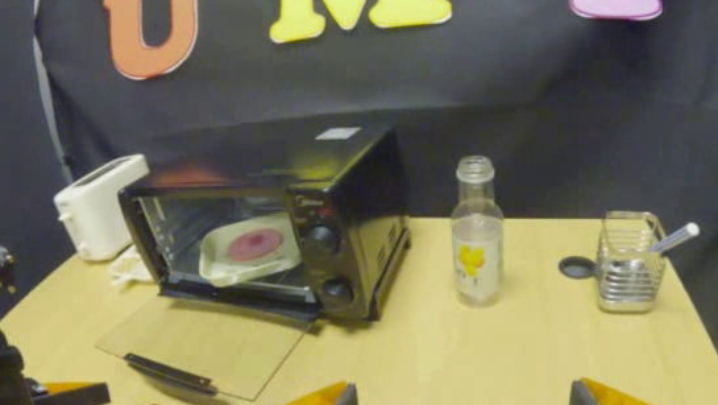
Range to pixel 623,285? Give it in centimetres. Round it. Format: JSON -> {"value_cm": 40}
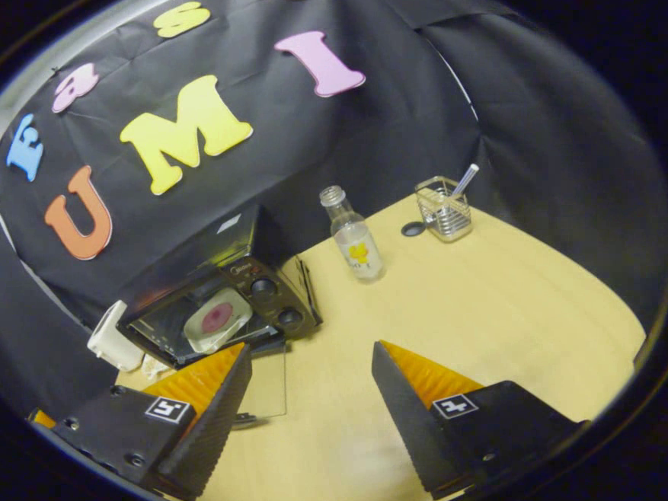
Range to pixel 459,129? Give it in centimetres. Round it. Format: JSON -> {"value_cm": 67}
